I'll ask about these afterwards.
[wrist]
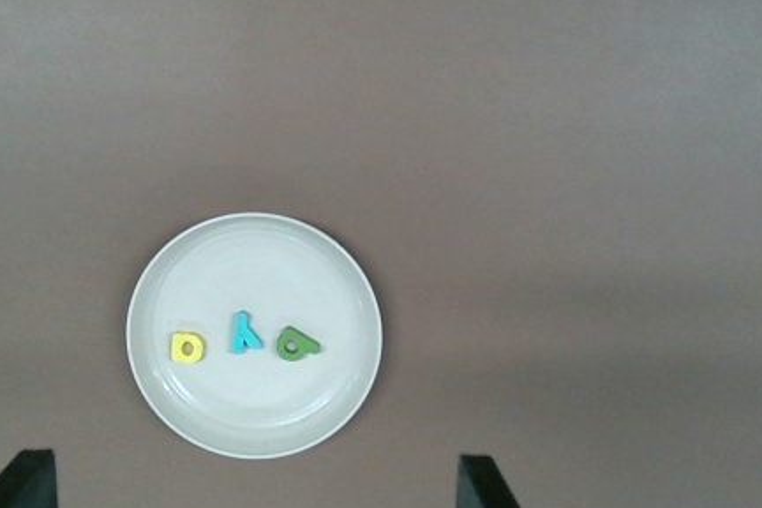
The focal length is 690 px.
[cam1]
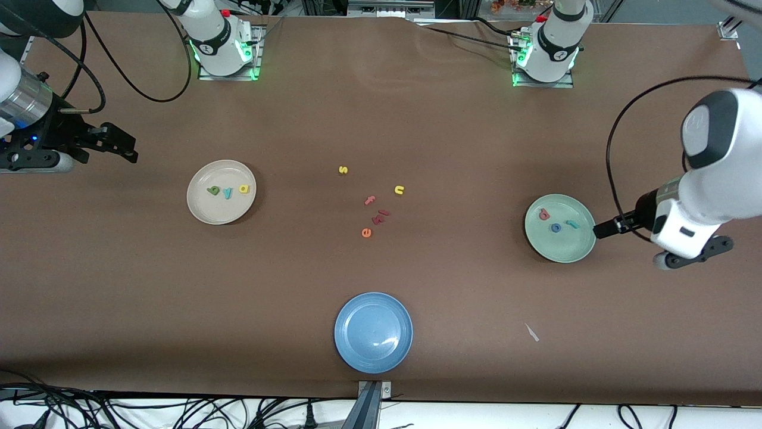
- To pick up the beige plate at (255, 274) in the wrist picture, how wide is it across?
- 20.1 cm
